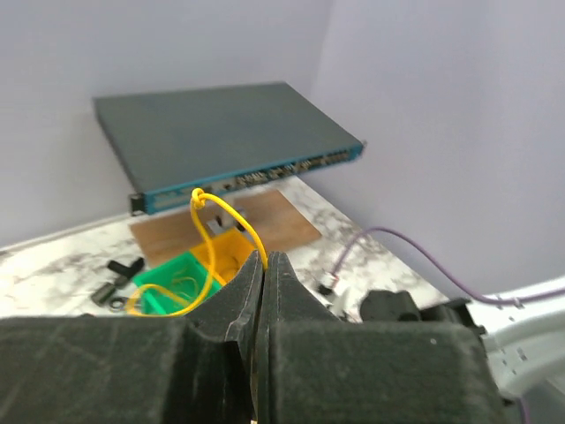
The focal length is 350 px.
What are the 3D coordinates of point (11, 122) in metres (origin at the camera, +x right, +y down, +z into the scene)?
(-0.465, -0.160, 0.582)

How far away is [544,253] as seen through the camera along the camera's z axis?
28.37 inches

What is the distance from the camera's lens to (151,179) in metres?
0.508

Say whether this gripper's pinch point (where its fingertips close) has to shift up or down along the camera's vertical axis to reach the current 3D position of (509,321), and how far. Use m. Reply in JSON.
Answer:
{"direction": "down", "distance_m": 0.115}

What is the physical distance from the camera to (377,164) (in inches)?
37.60

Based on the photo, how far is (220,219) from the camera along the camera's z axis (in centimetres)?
81.2

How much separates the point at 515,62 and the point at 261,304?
31.29 inches

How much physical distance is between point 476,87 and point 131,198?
70.7 centimetres

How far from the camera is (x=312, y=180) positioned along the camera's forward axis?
115.3 centimetres

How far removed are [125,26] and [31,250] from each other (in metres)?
0.486

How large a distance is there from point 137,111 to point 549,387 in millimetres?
1027

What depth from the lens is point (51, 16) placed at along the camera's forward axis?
53.1 cm

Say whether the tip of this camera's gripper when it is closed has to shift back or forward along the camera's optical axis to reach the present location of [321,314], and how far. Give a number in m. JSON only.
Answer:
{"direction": "back", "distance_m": 0.069}

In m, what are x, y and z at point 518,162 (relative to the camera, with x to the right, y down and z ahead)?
(0.483, -0.112, 0.706)

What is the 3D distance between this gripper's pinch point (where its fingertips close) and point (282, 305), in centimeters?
6.3

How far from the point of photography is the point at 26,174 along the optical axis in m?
0.648

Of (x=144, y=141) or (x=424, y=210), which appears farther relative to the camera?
(x=424, y=210)

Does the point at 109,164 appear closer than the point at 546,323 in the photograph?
No

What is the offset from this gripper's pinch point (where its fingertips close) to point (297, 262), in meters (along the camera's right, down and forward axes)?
(0.037, 0.098, 0.719)

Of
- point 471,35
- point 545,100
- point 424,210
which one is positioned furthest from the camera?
point 424,210

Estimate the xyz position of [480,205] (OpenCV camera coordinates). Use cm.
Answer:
(44.9, -2.5, 78.8)

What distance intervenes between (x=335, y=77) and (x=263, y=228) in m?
0.471

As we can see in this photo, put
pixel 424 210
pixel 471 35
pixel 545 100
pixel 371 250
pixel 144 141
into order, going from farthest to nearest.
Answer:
pixel 371 250, pixel 424 210, pixel 471 35, pixel 545 100, pixel 144 141

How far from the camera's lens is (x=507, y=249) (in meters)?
0.772

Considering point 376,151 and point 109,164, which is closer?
point 109,164

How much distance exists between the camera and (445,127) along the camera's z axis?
79.2cm

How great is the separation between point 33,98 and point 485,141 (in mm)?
877
